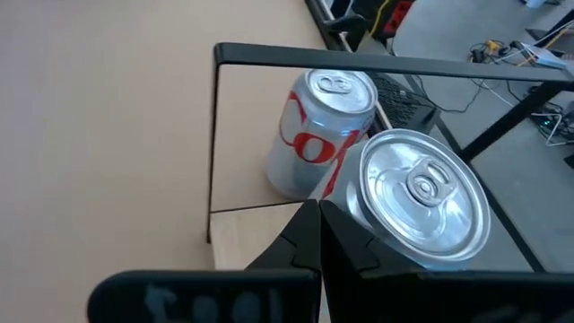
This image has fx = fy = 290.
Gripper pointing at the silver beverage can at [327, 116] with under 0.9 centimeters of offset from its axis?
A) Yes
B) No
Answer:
B
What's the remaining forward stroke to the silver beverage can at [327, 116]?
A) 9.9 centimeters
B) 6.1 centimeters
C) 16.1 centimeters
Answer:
A
